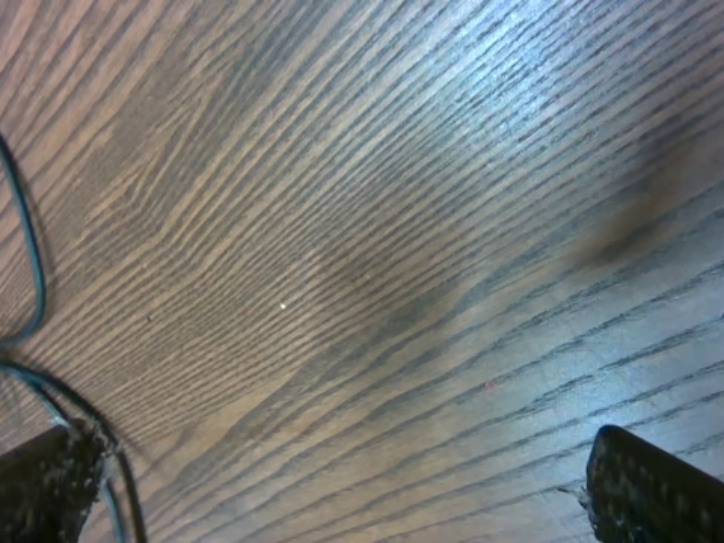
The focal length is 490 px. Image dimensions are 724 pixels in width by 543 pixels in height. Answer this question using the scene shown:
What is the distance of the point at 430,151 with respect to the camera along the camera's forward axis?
13.2 cm

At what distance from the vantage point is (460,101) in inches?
4.91

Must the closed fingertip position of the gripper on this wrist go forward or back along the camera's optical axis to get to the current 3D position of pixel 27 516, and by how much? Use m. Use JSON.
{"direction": "back", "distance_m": 0.025}

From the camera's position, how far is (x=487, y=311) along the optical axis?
14.2cm

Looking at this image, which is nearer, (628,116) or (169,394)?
(628,116)

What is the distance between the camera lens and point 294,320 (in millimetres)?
172

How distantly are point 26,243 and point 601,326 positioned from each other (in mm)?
235

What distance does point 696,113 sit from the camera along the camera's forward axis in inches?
4.20

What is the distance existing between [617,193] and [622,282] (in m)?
0.02

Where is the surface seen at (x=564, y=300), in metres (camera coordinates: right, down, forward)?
(0.055, 0.008, 0.132)

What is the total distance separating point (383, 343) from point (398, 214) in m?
0.04

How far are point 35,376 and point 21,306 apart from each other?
41 mm

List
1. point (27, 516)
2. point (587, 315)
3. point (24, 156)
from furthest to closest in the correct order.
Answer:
point (24, 156)
point (587, 315)
point (27, 516)

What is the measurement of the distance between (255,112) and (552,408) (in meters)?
0.12

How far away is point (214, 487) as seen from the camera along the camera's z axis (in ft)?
0.74

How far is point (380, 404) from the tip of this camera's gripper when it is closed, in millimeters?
76

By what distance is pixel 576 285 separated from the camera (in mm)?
130

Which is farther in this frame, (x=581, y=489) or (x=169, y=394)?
(x=169, y=394)

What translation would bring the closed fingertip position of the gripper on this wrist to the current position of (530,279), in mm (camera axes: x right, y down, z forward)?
(48, -32, 39)

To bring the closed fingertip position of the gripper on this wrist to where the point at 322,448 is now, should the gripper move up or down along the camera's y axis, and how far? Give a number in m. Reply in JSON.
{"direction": "down", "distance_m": 0.034}

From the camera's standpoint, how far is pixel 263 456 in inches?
8.05

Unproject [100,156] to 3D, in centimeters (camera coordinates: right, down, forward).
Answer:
(-9.8, -4.3, 18.1)

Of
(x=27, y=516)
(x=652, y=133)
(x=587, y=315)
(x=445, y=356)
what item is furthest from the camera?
(x=445, y=356)

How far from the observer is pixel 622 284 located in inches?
4.92

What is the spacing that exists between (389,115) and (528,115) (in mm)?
36

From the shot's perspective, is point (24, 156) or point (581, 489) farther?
point (24, 156)

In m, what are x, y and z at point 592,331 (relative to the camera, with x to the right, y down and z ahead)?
(0.062, 0.016, 0.132)
